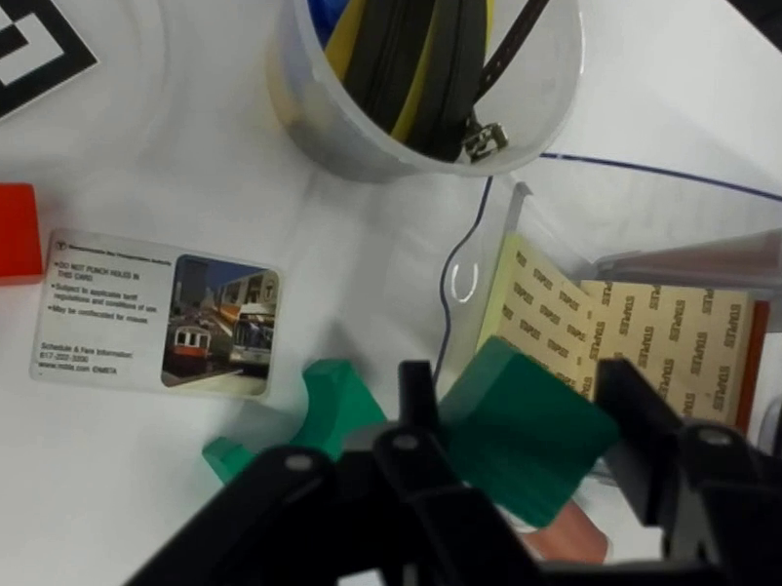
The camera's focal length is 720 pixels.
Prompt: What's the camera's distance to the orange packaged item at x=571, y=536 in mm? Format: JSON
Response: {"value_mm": 322}

